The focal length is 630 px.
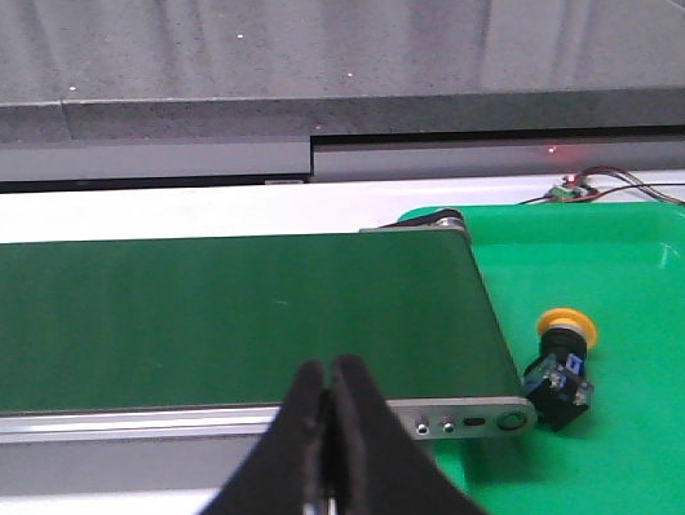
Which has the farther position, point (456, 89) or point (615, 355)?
point (456, 89)

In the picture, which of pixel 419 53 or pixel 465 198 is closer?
pixel 465 198

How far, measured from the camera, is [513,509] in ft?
1.19

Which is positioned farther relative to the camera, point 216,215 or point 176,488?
point 216,215

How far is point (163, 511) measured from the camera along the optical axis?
36.6 centimetres

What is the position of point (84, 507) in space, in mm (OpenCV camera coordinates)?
(-146, 142, 366)

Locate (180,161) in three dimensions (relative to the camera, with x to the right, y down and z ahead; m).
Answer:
(-0.160, -0.095, 0.620)

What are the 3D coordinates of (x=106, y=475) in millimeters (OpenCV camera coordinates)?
(-140, 129, 382)

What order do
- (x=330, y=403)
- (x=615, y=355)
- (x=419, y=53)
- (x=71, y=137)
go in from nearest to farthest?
(x=330, y=403) → (x=615, y=355) → (x=71, y=137) → (x=419, y=53)

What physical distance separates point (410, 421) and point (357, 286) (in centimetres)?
10.0

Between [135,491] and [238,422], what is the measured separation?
88mm

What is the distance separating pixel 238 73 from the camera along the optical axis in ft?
2.02

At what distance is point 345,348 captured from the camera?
36.8 cm

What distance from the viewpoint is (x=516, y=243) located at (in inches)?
21.61

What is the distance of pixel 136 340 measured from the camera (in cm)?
37.1

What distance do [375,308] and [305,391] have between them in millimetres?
296

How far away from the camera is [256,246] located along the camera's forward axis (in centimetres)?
44.1

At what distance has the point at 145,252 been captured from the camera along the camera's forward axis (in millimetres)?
434

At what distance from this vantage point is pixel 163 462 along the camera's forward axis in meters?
0.39

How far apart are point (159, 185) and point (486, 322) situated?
1.259ft

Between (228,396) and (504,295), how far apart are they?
0.25 metres

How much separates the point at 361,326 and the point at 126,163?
1.149ft

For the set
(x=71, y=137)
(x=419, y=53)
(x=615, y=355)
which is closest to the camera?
(x=615, y=355)
